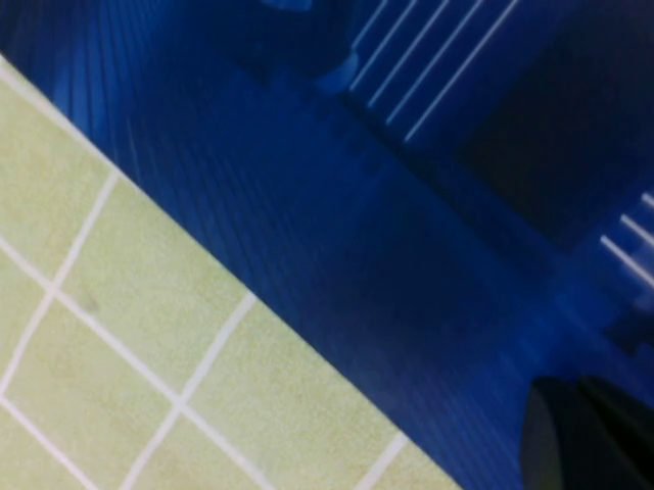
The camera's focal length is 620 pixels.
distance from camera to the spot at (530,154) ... 0.122m
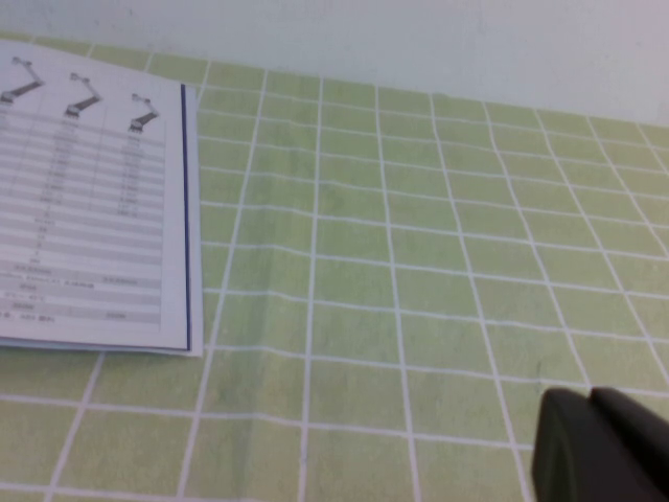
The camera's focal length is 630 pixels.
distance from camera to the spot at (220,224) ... 0.379m
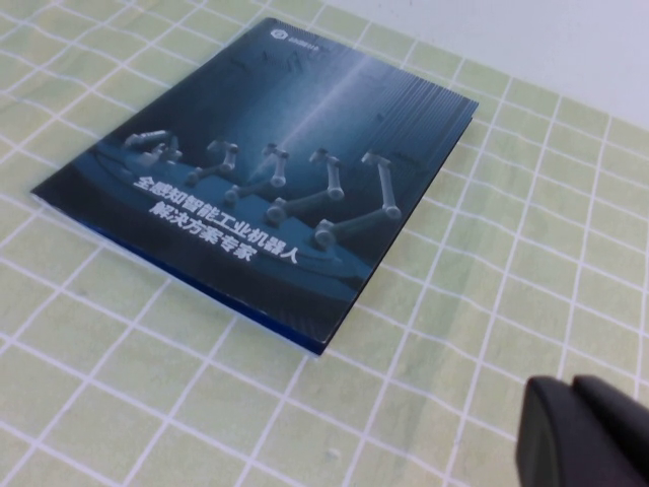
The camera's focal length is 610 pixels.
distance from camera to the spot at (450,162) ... 0.485m
